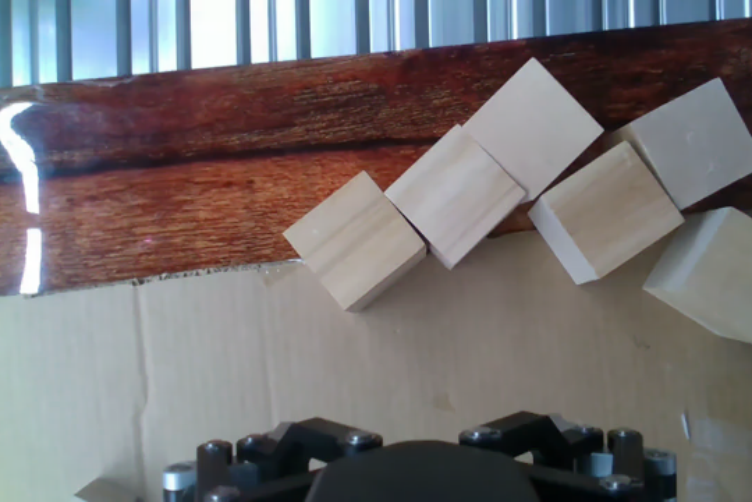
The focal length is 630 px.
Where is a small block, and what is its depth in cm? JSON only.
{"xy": [358, 244], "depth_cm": 36.1}
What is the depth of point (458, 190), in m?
0.365
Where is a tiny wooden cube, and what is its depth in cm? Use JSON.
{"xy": [609, 211], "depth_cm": 36.5}
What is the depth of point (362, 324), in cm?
41.9
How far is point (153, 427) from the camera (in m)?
0.415
